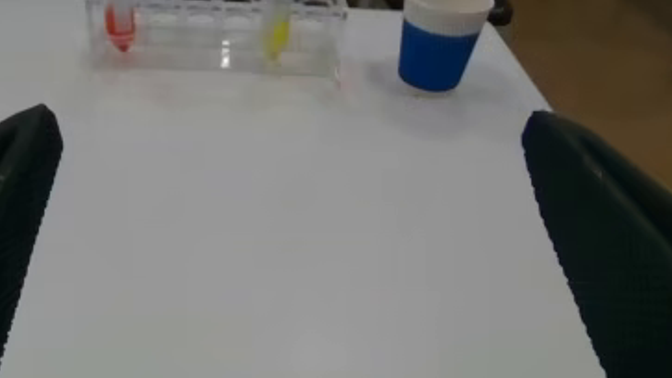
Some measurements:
What distance separates pixel (165, 171) from the camera? Roughly is fine. 45 centimeters
What distance separates pixel (528, 367) from the camera? Roughly is fine. 37 centimeters
What distance separates pixel (117, 293) from the camera? Roughly is fine. 36 centimeters
What distance separates pixel (376, 371) from the camera? Roughly is fine. 35 centimeters
